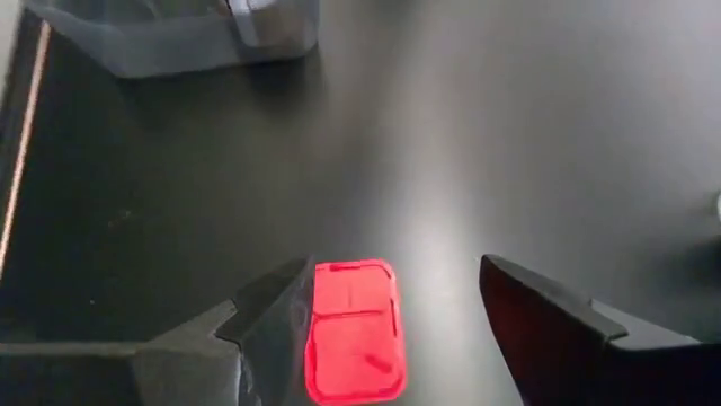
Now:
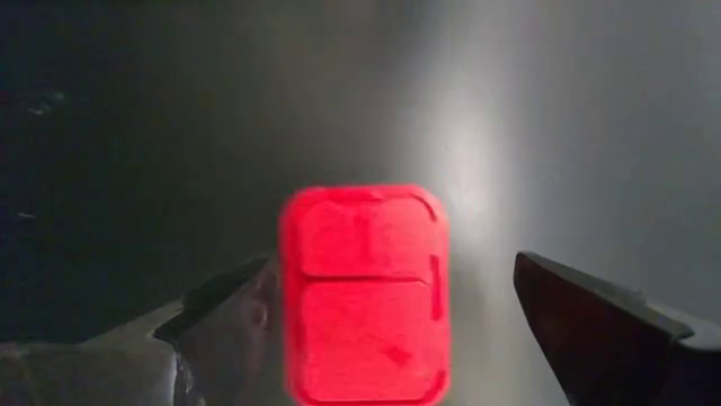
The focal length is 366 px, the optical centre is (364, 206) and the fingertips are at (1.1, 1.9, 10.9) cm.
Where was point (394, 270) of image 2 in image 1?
[368, 307]
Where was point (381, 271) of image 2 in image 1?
[361, 308]
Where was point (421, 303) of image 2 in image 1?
[386, 327]
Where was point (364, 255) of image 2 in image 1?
[350, 300]
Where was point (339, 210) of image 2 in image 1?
[335, 275]
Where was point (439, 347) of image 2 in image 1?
[398, 355]
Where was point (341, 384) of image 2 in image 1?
[339, 383]
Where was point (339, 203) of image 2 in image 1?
[335, 271]
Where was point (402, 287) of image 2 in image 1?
[373, 317]
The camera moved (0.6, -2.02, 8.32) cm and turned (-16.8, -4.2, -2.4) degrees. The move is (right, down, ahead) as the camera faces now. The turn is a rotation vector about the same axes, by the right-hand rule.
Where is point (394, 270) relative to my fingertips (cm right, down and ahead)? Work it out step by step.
Match in image 1: (368, 307)
Lens distortion: small
Corrected for the turn = (368, 307) rotated by (16.8, 4.2, 2.4) degrees = (393, 198)
Shift in y = 198 - 270 = -72 px
Pixels from centre = 198 - 206 = -8 px
Depth = (focal length · move down - pixels from centre · move ahead) / shift = (366 · (-2.02) - (-8) · 8.32) / (-72) = (-739.32 - (-66.56)) / (-72) = -672.76 / (-72) = 9.3 cm
Right of the camera = (x - centre x) · depth / focal length = (394 - 364) · 9.3 / 366 = 0.8 cm
Down from the camera = (y - centre y) · depth / focal length = (270 - 206) · 9.3 / 366 = 1.6 cm
From the fingertips = (right, down, depth) - fingertips = (0.8, 1.6, 9.3) - (1.1, 1.9, 10.9) = (-0.3, -0.3, -1.6) cm
Would closing now pinch that exact spot? yes
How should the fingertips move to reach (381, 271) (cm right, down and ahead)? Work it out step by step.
Match in image 1: (361, 308)
Lens distortion: small
Corrected for the turn = (361, 308) rotated by (16.8, 4.2, 2.4) degrees = (386, 199)
Shift in y = 199 - 271 = -72 px
Pixels from centre = 199 - 206 = -7 px
Depth = (focal length · move down - pixels from centre · move ahead) / shift = (366 · (-2.02) - (-7) · 8.32) / (-72) = (-739.32 - (-58.24)) / (-72) = -681.08 / (-72) = 9.5 cm
Right of the camera = (x - centre x) · depth / focal length = (381 - 364) · 9.5 / 366 = 0.4 cm
Down from the camera = (y - centre y) · depth / focal length = (271 - 206) · 9.5 / 366 = 1.7 cm
From the fingertips = (right, down, depth) - fingertips = (0.4, 1.7, 9.5) - (1.1, 1.9, 10.9) = (-0.7, -0.2, -1.4) cm
Would closing now pinch that exact spot? yes
